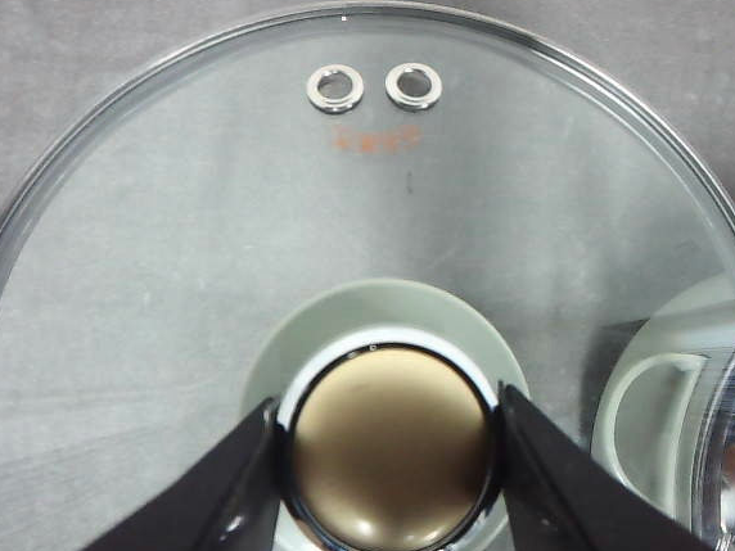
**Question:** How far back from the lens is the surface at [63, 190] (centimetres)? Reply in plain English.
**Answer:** Along the camera's viewing axis, the surface at [63, 190] is 17.1 centimeters out.

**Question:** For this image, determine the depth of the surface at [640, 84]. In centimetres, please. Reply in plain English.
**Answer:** The surface at [640, 84] has a depth from the camera of 40.8 centimeters.

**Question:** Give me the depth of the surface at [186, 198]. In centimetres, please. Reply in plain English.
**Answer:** Looking through the camera, the surface at [186, 198] is about 40.1 centimeters away.

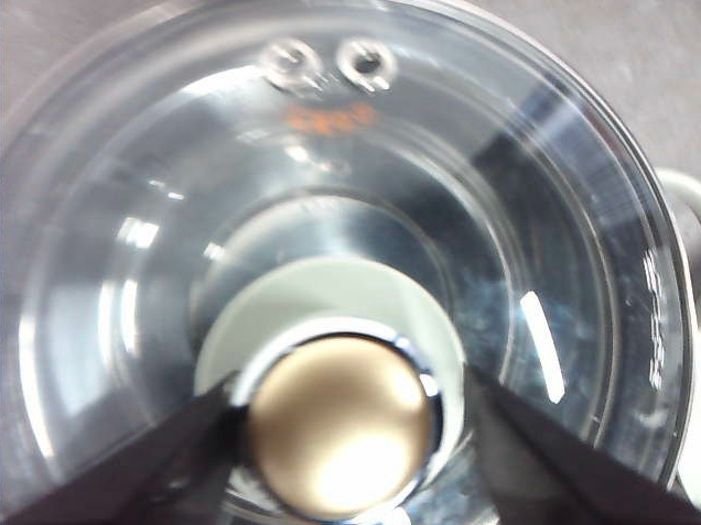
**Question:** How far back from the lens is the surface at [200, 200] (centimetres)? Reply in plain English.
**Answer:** Along the camera's viewing axis, the surface at [200, 200] is 22.4 centimeters out.

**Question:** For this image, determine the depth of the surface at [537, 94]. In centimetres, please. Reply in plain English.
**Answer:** The surface at [537, 94] has a depth from the camera of 16.3 centimeters.

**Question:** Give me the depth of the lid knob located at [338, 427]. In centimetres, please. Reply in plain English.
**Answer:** Looking through the camera, the lid knob located at [338, 427] is about 10.4 centimeters away.

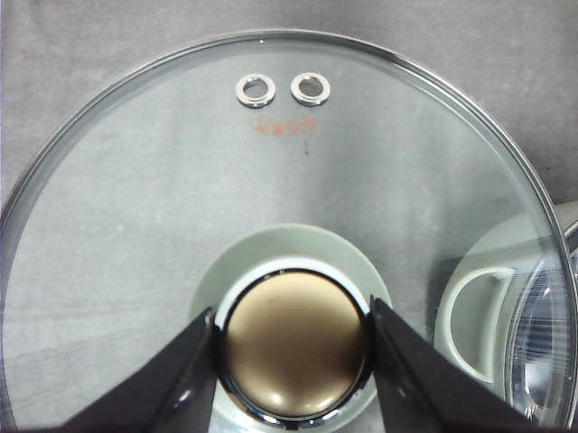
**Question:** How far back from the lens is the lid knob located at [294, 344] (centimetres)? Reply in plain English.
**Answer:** Along the camera's viewing axis, the lid knob located at [294, 344] is 10.5 centimeters out.

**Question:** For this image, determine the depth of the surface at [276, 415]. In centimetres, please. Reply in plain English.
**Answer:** The surface at [276, 415] has a depth from the camera of 10.4 centimeters.

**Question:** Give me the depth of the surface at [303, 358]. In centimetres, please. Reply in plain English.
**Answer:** Looking through the camera, the surface at [303, 358] is about 10.5 centimeters away.

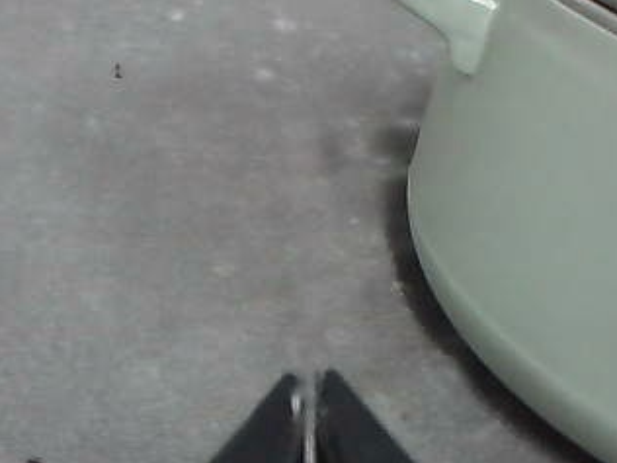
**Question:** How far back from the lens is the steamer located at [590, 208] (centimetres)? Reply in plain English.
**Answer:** Along the camera's viewing axis, the steamer located at [590, 208] is 23.4 centimeters out.

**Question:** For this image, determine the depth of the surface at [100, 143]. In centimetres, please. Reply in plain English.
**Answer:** The surface at [100, 143] has a depth from the camera of 39.9 centimeters.

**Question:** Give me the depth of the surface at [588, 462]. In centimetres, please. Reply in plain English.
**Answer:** Looking through the camera, the surface at [588, 462] is about 28.6 centimeters away.

